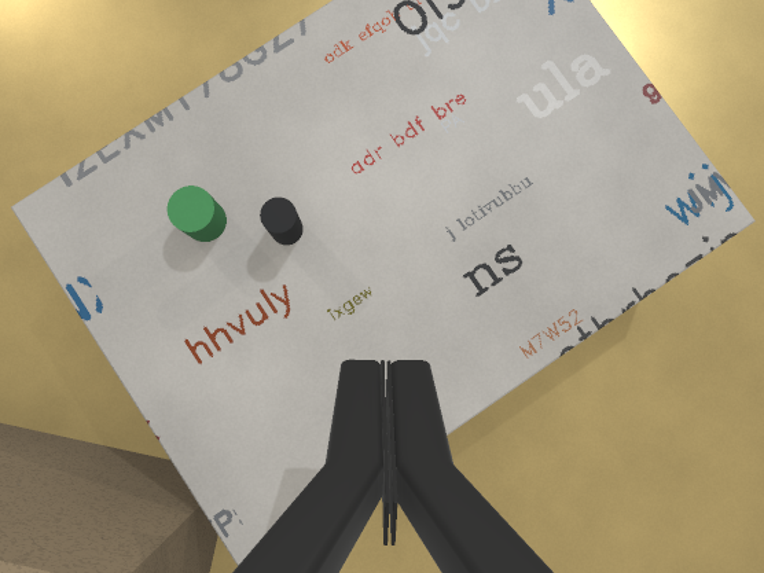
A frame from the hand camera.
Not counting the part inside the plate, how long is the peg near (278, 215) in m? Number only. 0.02
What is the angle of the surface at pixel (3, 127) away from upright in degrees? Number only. 90
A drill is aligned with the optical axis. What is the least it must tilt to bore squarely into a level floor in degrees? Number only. 6
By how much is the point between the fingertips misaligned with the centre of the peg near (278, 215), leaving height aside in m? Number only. 0.05
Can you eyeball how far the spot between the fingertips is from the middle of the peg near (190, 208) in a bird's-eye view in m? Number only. 0.07
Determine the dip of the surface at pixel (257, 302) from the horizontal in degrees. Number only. 0
